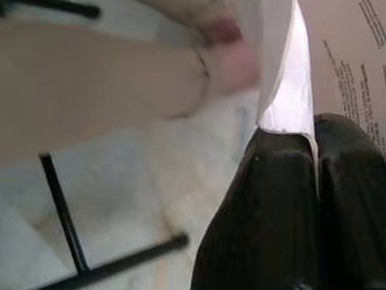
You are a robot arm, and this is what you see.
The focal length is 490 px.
Which sits closer to the camera, the flat white wrapper at (360, 40) or the spot at (373, 150), in this frame? Reply in plain English.

Looks like the spot at (373, 150).

Can you tell how far the spot at (11, 123) is from the camera? Reply in plain English.

Its depth is about 35.0 cm.

Need the farther of the spot at (296, 33) and the spot at (361, 46) from the camera. Reply in plain English.

The spot at (361, 46) is farther.

What distance is the spot at (340, 120) from the camera at? Reply in plain English.

That's 8.4 cm.

Camera distance of the spot at (163, 283)? Reply in plain English.

79.6 cm or so.

How far is the spot at (221, 150) from where the picture was taken? Reply in plain English.

71.8 cm, roughly.

Now find how far the flat white wrapper at (360, 40) is from the spot at (163, 283). Reply in plain English.

Roughly 70.9 cm in a straight line.

